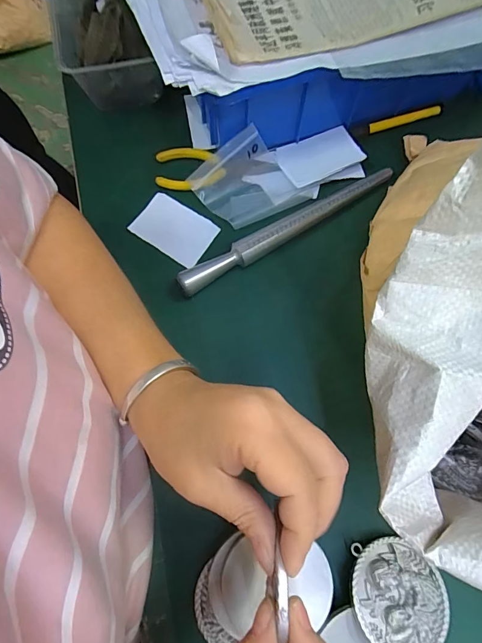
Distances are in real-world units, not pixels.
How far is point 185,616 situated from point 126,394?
0.600ft

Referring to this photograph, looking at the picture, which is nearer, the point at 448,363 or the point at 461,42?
the point at 448,363

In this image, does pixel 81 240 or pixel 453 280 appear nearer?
pixel 453 280

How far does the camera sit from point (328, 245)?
372 millimetres

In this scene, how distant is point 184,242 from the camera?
371mm

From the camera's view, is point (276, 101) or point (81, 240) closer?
point (81, 240)

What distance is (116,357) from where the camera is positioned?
0.21 meters

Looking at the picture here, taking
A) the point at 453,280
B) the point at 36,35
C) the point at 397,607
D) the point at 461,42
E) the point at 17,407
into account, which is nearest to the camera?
the point at 17,407

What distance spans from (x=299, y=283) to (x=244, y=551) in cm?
22.8

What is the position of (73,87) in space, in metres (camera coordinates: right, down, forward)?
(-0.177, -0.244, 0.411)

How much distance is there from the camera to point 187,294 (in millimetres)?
344

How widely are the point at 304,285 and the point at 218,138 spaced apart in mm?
173

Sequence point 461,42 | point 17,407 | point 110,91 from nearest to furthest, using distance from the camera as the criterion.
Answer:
point 17,407, point 461,42, point 110,91

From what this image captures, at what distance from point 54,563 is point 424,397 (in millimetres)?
188

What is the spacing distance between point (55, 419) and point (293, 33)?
34.8 centimetres

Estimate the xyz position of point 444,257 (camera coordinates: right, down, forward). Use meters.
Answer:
(0.091, -0.028, 0.174)

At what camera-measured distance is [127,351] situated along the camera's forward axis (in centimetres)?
21.4

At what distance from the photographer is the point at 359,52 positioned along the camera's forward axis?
33.4cm

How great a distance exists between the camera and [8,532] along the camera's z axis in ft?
0.48

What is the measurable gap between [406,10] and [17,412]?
0.42 metres

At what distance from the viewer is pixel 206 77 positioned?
0.31 meters

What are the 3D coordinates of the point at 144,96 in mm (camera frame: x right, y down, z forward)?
(-105, -242, 424)

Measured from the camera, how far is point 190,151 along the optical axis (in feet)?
1.31
